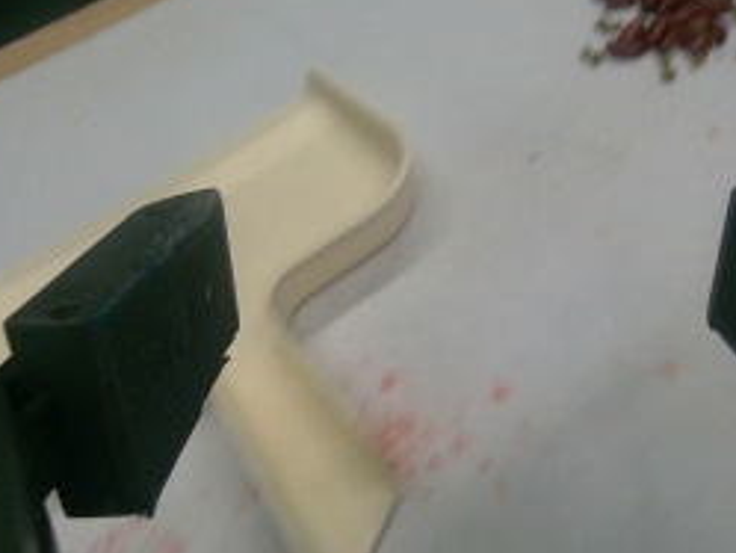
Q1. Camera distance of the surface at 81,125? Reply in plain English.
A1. The surface at 81,125 appears at a camera distance of 326mm.

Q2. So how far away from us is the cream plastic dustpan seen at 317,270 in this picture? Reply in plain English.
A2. From the viewpoint of this photo, the cream plastic dustpan seen at 317,270 is 218mm away.

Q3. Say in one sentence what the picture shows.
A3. The picture is a slightly blurry close view from a gripper of a cream plastic scoop-like object on a light, stained surface, with a small pile of dark red bits nearby.

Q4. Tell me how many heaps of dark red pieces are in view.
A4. Just one

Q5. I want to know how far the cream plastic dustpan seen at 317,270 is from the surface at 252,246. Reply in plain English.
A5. The real-world distance between the cream plastic dustpan seen at 317,270 and the surface at 252,246 is approximately 35mm.

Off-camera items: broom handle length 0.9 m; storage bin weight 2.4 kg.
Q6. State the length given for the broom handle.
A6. The broom handle's length is given as 0.9 m.

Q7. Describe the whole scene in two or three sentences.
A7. A cream-coloured plastic object with a raised, curved rim, resembling a dustpan or scoop, lies on a pale surface marked with reddish stains. A small heap of dark red pieces with some pale bits sits near the top right corner. Dark gripper fingers come in from the left and right edges.

